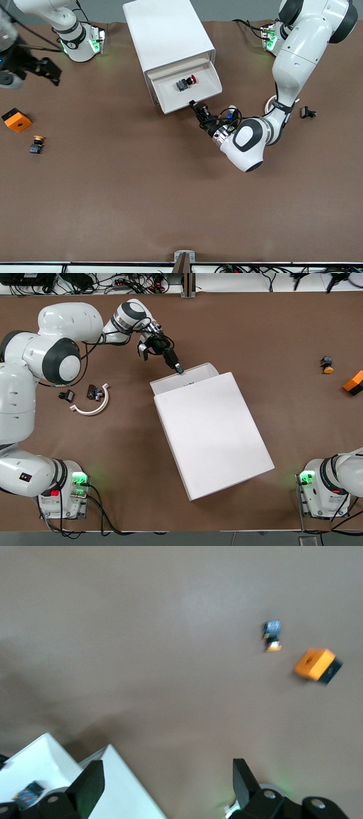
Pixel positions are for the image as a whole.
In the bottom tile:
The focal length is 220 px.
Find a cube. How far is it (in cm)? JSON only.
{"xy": [315, 664], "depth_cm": 56.8}
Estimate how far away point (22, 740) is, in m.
0.628
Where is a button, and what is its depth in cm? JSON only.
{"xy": [273, 635], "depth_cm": 59.7}
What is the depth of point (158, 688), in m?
0.627
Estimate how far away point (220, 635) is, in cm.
61.0
